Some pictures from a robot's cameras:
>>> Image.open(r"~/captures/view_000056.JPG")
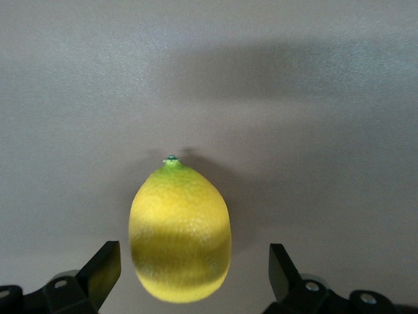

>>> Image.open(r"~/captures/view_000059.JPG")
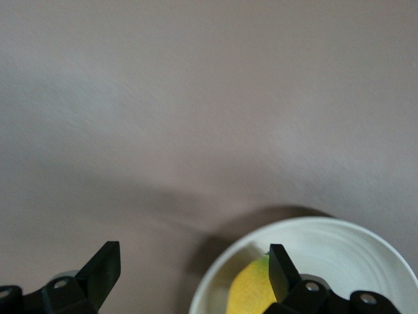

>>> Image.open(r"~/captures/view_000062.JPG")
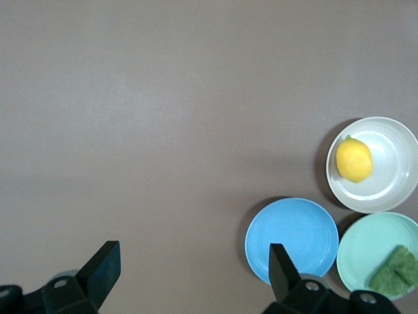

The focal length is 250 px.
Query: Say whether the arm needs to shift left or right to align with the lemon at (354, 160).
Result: right
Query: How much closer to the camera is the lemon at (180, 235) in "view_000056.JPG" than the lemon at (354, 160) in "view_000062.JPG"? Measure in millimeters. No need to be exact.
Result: 341 millimetres
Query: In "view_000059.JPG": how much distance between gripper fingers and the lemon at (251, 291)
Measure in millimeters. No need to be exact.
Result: around 48 millimetres
